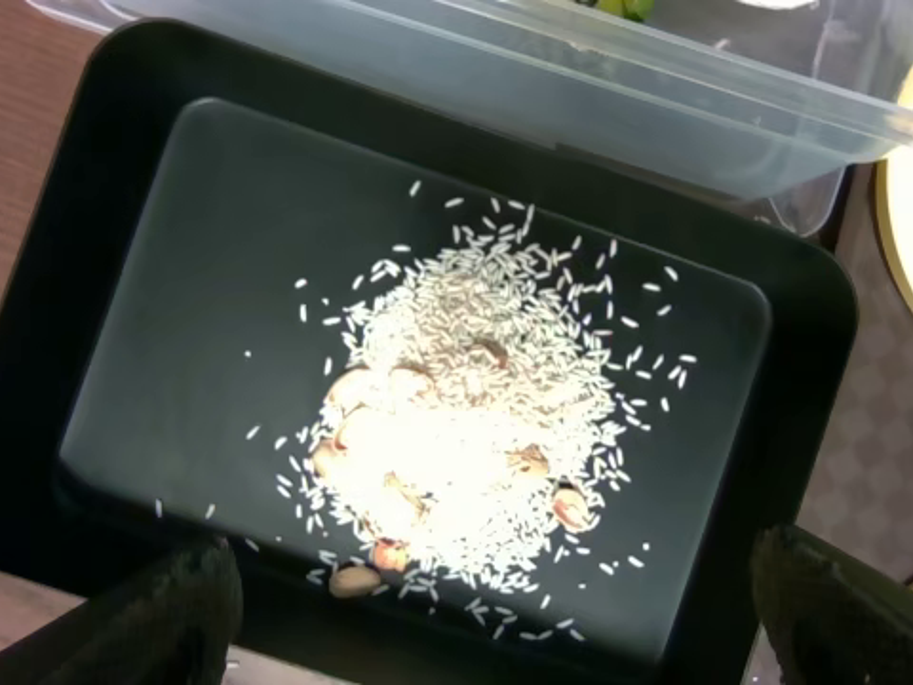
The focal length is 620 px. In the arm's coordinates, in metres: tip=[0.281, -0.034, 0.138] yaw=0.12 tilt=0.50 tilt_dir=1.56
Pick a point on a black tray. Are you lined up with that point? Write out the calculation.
Black tray: pixel (240, 164)
Going straight down, the gripper lands at: (464, 446)
Error right in the image ≈ -0.087 m
Error up in the image ≈ 0.107 m
Image right, in the arm's axes = (cos(yaw), sin(yaw)) = (cos(0.12), sin(0.12)) = (0.993, 0.120)
Image up, in the arm's axes = (-sin(yaw), cos(yaw)) = (-0.120, 0.993)
Move = error right × image right + error up × image up = -0.087 × (0.993, 0.120) + 0.107 × (-0.120, 0.993) = (-0.099, 0.096) m
New position = tip + move = (0.281, -0.034) + (-0.099, 0.096) = (0.182, 0.062) m
Distance to move = √((-0.099)² + 0.096²) = 0.138 m
Lined up (within 0.02 m)? 0.138 ≥ 0.02, so no
